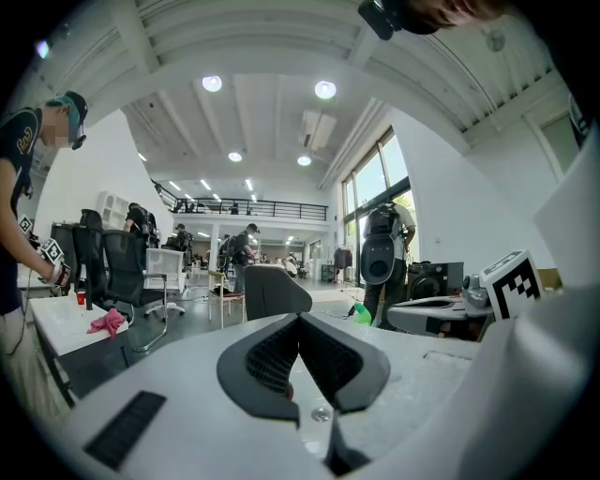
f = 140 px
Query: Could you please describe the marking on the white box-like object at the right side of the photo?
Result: It has a black square with a blocky white pattern inside it, like a printed marker.
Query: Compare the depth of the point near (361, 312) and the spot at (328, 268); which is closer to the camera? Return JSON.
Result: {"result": "point near (361, 312)"}
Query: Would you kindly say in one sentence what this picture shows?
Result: A fisheye view past a gripper's dark jaws shows a bright, high-ceilinged workspace with several people, office chairs, tables and tall windows.
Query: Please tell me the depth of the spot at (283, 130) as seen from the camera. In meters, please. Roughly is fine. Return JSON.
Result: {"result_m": 4.4}
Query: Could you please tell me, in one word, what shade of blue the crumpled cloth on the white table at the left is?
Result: Pink
